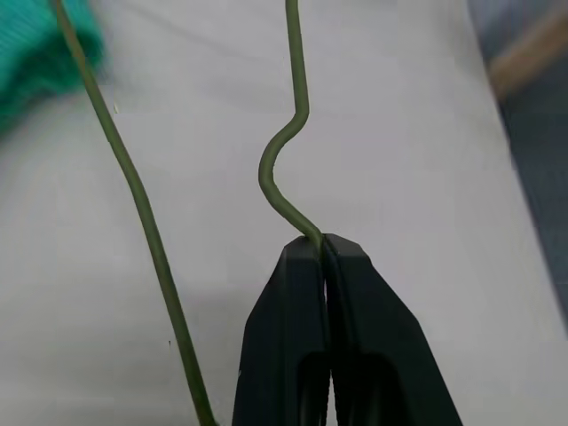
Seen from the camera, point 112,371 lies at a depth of 11.9 centimeters.
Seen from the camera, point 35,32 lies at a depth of 14.4 centimeters.
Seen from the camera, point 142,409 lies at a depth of 11.7 centimeters.
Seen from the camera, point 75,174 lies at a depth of 14.1 centimeters.
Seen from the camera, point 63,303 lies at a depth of 12.1 centimeters.
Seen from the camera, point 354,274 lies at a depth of 7.3 centimeters.
